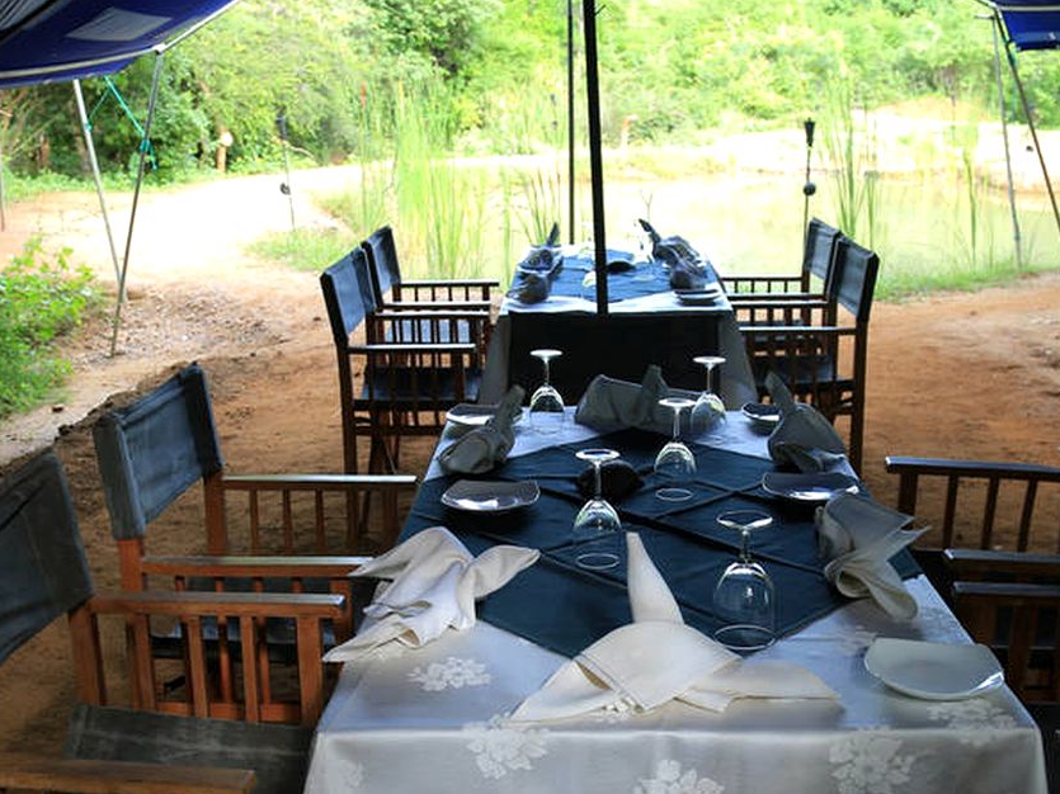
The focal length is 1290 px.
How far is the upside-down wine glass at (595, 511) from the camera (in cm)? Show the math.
Edge pixels: (591, 449), (601, 573)
Physical span: about 24.6 cm
Span in pixels = sqrt((601 - 591)^2 + (573 - 449)^2) = 124 px
Distance from the camera = focal length * physical span / span in pixels = 1290 * 24.6 / 124 = 255.9 cm
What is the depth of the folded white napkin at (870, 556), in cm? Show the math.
Edge pixels: (830, 499), (912, 622)
Physical span: about 26.4 cm
Span in pixels = sqrt((912 - 830)^2 + (622 - 499)^2) = 148 px
Distance from the camera = focal length * physical span / span in pixels = 1290 * 26.4 / 148 = 230.1 cm
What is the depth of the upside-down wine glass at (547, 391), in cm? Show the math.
Edge pixels: (547, 348), (547, 419)
Physical span: about 18.9 cm
Span in pixels = 419 - 348 = 71 px
Distance from the camera = focal length * physical span / span in pixels = 1290 * 18.9 / 71 = 343.4 cm
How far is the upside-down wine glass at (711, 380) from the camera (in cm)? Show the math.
Edge pixels: (715, 355), (716, 419)
Physical span: about 16.7 cm
Span in pixels = sqrt((716 - 715)^2 + (419 - 355)^2) = 64 px
Distance from the camera = focal length * physical span / span in pixels = 1290 * 16.7 / 64 = 336.6 cm
